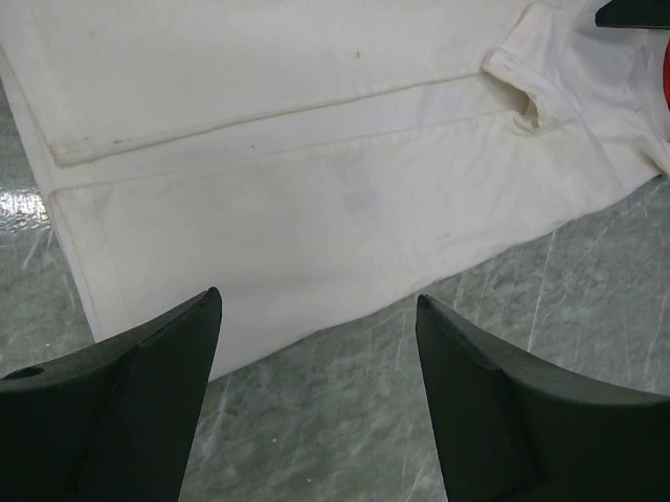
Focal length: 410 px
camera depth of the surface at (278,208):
29 centimetres
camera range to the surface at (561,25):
43 centimetres
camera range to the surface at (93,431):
7 centimetres
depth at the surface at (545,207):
41 centimetres
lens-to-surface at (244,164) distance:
28 centimetres
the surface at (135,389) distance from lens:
9 centimetres
